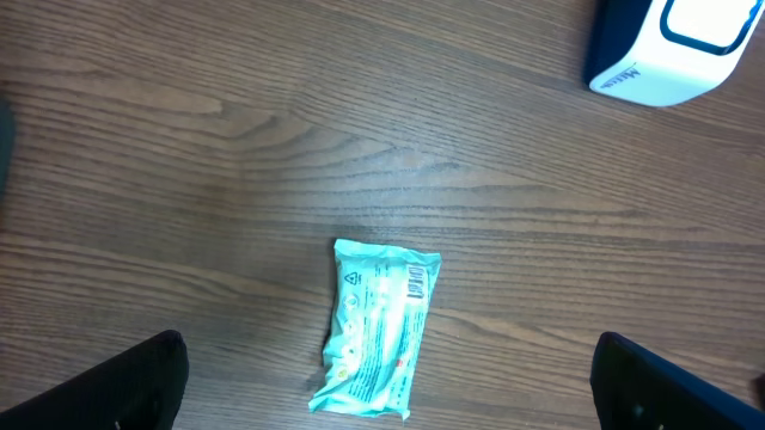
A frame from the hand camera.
Still short of the teal packet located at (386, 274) after the jaws advance 40 cm straight ahead?
no
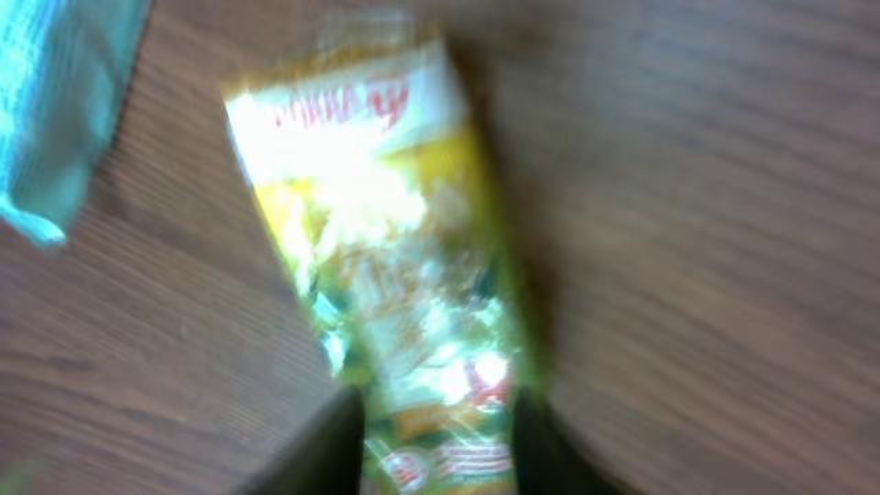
Still short of the teal packet after the jaws advance 4 cm straight ahead?
yes
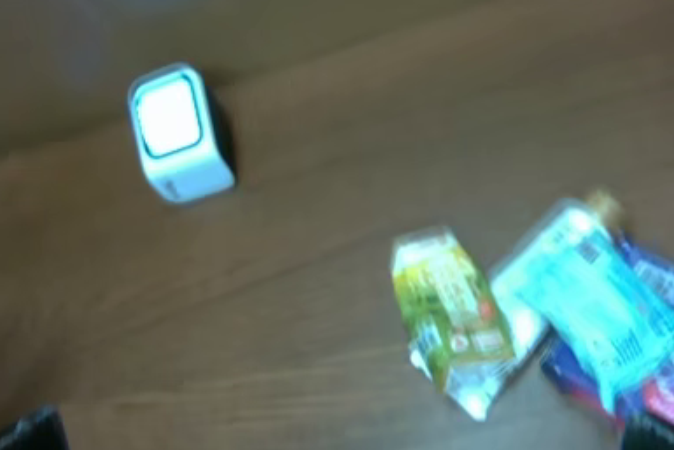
Still short of the packet located at (468, 354) after the jaws advance 20 cm straight ahead?
yes
